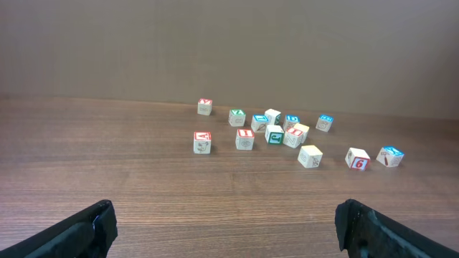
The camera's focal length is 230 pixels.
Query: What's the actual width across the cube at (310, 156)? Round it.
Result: 4 cm
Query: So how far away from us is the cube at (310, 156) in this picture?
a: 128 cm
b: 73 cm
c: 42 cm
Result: c
